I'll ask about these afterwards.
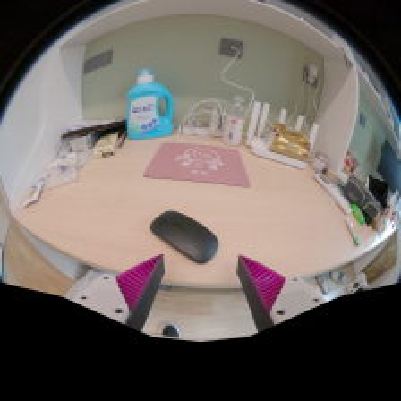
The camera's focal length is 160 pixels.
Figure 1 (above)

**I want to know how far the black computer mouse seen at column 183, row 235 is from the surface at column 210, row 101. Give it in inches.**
21.6

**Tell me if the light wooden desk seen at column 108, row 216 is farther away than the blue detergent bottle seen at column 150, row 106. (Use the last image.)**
No

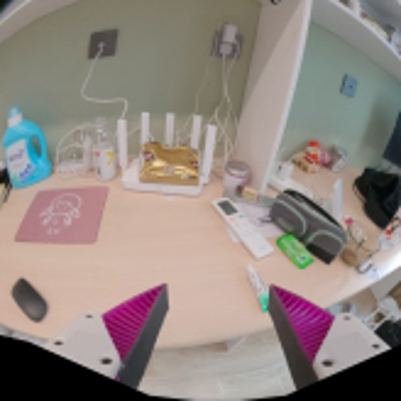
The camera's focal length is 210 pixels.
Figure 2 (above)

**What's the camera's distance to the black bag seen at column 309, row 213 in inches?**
16.6

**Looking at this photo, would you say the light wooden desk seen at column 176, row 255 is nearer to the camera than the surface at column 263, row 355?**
Yes

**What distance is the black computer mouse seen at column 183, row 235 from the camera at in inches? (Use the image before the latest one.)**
8.9

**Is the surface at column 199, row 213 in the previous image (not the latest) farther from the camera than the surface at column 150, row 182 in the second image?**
No

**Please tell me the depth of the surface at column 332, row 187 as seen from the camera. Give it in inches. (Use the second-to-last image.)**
15.4

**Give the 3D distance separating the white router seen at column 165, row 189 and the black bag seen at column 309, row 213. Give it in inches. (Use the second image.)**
14.2

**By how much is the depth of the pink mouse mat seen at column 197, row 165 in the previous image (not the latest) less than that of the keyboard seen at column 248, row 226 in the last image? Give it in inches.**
2.7

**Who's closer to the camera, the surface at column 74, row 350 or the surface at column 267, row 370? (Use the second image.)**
surface at column 74, row 350

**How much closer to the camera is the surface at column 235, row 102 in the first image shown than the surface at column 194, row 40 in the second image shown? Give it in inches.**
2.6

